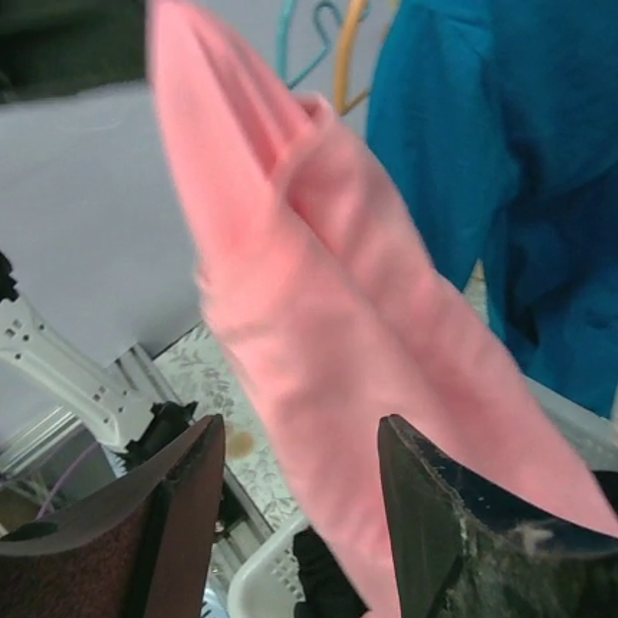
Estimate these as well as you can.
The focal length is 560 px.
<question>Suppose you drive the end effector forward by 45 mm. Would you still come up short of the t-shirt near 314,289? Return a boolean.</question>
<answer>true</answer>
